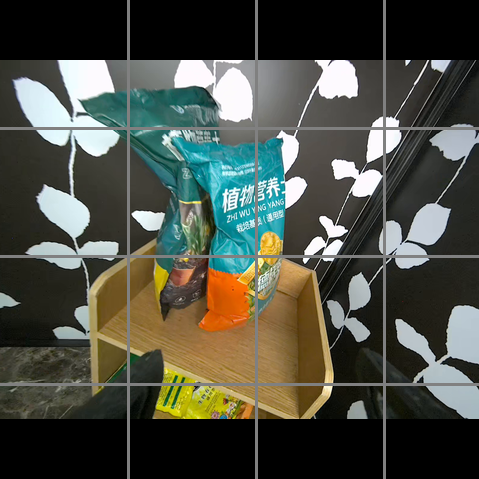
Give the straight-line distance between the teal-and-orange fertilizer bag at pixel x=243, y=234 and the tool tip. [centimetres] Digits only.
21.0
